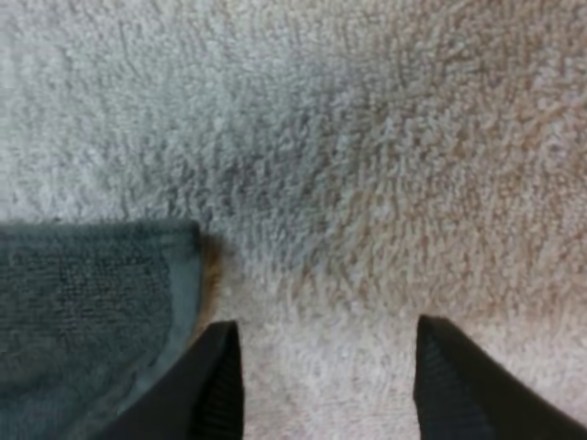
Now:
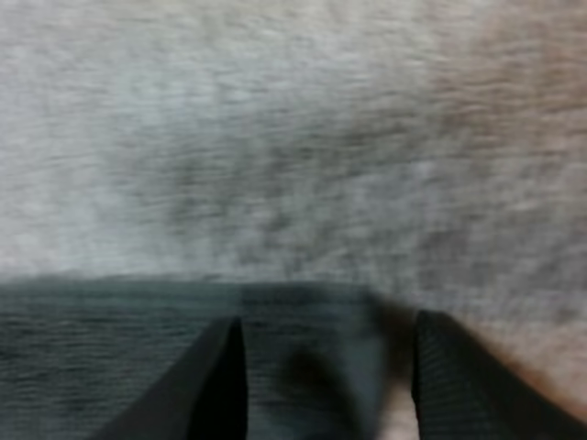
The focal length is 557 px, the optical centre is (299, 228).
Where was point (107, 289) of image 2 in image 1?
out of view
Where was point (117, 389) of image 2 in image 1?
out of view
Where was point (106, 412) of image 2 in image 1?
out of view
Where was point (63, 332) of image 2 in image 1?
out of view
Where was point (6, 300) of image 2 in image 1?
out of view
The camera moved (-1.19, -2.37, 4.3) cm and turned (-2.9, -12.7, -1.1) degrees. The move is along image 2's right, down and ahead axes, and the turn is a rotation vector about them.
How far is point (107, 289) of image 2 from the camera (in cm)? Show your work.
Match in image 1: out of view, so can't triangulate
Depth by eye ≈ 13.0 cm
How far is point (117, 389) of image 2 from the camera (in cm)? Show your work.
Match in image 1: out of view, so can't triangulate
Depth by eye ≈ 13.4 cm
